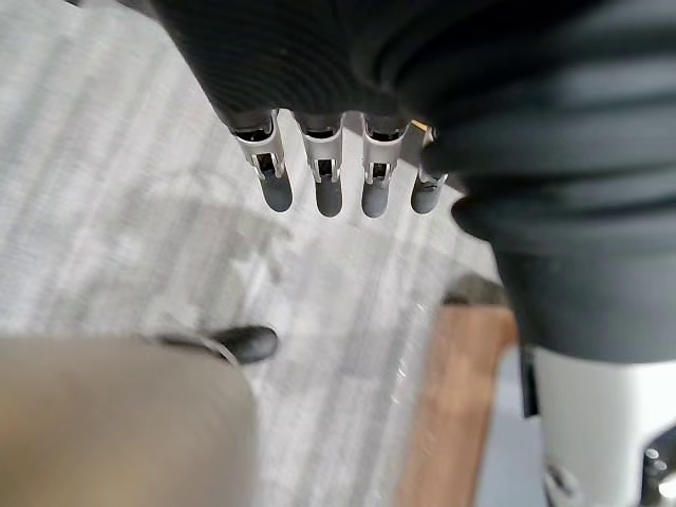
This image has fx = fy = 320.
the point at (265, 457) distance from lens (m) ... 0.520
the point at (112, 19) distance from lens (m) ... 0.520
distance camera to the point at (41, 269) (m) ... 0.457
the point at (500, 149) depth (m) ... 0.048
